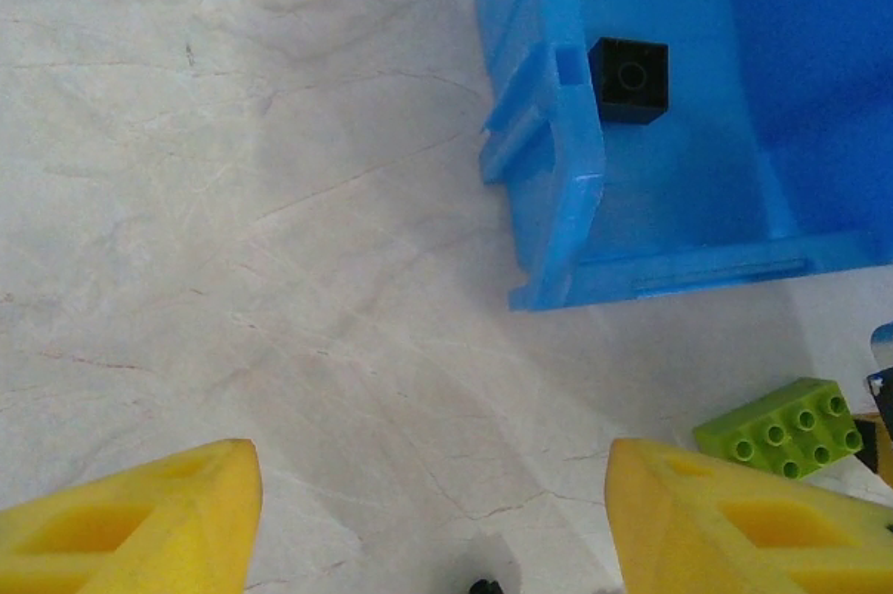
Tell me how much farther the gripper must advance to line up with the held green lego seen at (784, 427).
=> 120 millimeters
Is the held green lego seen at (784, 427) found on the right side of the jaws from the camera's view? Write 1 for yes and 0 for no.
=> 1
